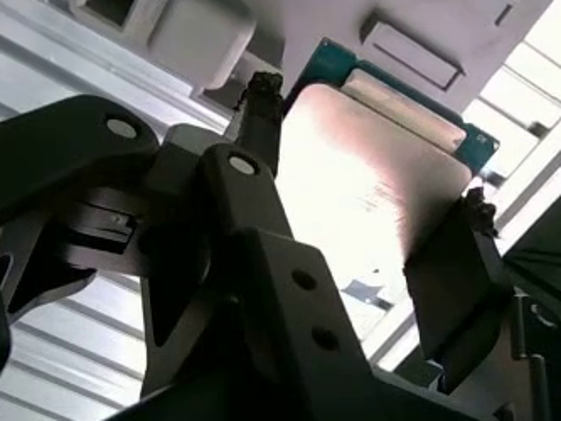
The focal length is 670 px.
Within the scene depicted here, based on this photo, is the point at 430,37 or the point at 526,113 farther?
the point at 526,113

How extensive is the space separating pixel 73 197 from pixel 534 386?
0.071 metres

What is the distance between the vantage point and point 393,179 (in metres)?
0.142

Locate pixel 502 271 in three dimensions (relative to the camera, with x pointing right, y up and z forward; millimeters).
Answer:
(44, -12, 131)

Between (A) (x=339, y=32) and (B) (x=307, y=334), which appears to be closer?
(B) (x=307, y=334)

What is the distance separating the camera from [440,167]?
140 mm

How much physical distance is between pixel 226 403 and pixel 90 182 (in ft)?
0.132

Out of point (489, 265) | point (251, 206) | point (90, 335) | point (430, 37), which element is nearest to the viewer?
point (251, 206)

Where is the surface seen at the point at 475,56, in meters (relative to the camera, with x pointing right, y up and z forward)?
(0.107, 0.084, 0.363)

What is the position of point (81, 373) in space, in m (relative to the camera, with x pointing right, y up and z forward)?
(-0.153, -0.125, 0.519)

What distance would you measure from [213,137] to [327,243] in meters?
0.041

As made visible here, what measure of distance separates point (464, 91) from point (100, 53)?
0.678 feet

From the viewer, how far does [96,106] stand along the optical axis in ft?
0.352

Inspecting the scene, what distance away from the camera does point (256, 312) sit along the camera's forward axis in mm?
81

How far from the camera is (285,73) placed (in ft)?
1.231

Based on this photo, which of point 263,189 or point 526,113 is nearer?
point 263,189

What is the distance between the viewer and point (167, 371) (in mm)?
96

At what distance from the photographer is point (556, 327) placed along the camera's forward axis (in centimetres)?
11.3

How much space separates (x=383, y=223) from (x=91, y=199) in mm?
69

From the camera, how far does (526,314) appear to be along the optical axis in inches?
4.49

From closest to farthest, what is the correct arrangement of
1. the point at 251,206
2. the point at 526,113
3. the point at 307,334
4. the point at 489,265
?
the point at 307,334 < the point at 251,206 < the point at 489,265 < the point at 526,113

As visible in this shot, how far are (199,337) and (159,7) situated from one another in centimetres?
29.9

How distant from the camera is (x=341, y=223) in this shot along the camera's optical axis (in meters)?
0.148
